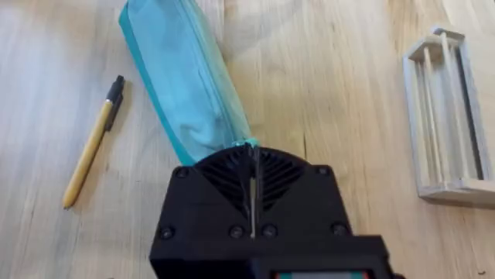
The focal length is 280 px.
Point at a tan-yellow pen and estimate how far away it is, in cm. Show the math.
Location: (109, 111)
Edge pixels: (66, 208), (123, 78)
Span in pixels = √((123 - 66)² + (208 - 78)²) = 142 px
Real span ≈ 14.8 cm
Depth = focal length × real span / span in pixels = 280 × 14.8 / 142 = 29.2 cm
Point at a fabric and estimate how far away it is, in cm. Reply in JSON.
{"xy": [164, 25], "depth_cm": 27.4}
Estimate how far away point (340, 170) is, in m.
0.32
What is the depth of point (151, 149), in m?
0.30
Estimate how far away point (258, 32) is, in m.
0.37
